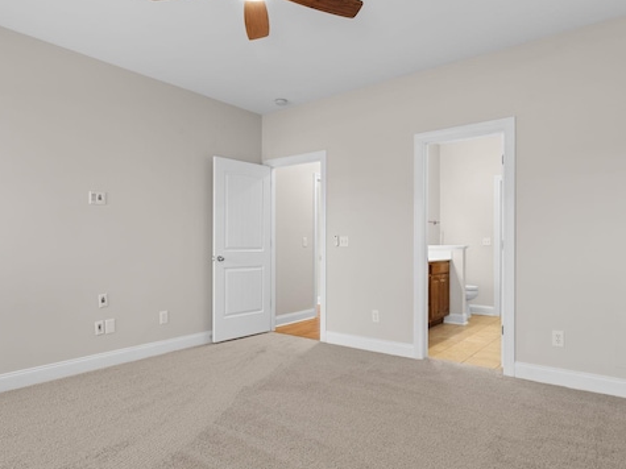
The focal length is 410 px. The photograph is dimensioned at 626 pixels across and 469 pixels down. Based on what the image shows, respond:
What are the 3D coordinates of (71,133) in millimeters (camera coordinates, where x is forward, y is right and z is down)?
(3607, -2032, -849)

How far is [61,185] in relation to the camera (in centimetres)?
353

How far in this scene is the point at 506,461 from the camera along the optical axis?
2014 mm

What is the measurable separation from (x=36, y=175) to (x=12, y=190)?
0.20 metres

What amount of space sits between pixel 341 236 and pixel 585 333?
2403mm

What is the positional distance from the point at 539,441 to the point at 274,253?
368cm

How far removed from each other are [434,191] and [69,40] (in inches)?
202

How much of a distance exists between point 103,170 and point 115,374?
1792 mm

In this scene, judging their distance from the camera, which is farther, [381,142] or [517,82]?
[381,142]

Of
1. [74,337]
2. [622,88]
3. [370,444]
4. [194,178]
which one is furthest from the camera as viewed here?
[194,178]

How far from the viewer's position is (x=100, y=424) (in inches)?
100

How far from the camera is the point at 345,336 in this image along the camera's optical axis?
4.42m

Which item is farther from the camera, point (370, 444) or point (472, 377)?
point (472, 377)

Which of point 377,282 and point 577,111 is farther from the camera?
point 377,282

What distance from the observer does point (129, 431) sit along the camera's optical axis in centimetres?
245

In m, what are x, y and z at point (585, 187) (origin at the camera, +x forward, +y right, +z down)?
(3.00, 2.04, -0.35)

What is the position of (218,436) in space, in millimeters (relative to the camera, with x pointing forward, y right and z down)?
(2356, -537, 1154)

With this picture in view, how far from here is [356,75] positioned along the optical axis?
4.04 meters

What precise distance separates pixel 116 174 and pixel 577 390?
4.25 m

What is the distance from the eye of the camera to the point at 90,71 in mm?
3729

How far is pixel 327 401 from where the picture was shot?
2.87m

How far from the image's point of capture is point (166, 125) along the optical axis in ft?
14.1

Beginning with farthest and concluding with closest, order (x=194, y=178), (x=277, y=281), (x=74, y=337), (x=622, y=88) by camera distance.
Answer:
(x=277, y=281), (x=194, y=178), (x=74, y=337), (x=622, y=88)
